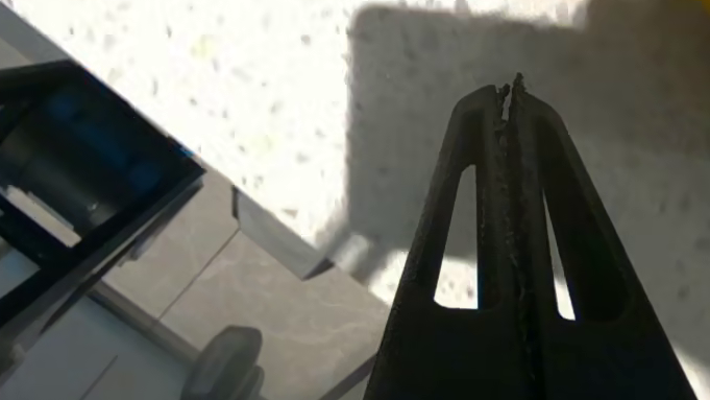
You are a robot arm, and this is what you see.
> Depth check: which is nearer the camera, the surface at (186, 251) or the surface at (585, 120)?
Between the surface at (585, 120) and the surface at (186, 251), the nearer to the camera turns out to be the surface at (585, 120).
> Depth check: which is nearer the camera, the surface at (133, 171) or the surface at (658, 382)?
Between the surface at (658, 382) and the surface at (133, 171), the nearer to the camera turns out to be the surface at (658, 382).
> Depth check: which is nearer the camera, the surface at (554, 84) or the surface at (325, 326)?
Between the surface at (325, 326) and the surface at (554, 84), the nearer to the camera turns out to be the surface at (554, 84).
> Tell me the distance between the camera and the surface at (72, 112). Use centimetres.
From the lens, the surface at (72, 112) is about 62.1 cm away.
> how far apart the surface at (72, 112) and the surface at (585, 120)
Use centimetres.
The distance separating the surface at (72, 112) and the surface at (585, 120) is roughly 58.6 cm.
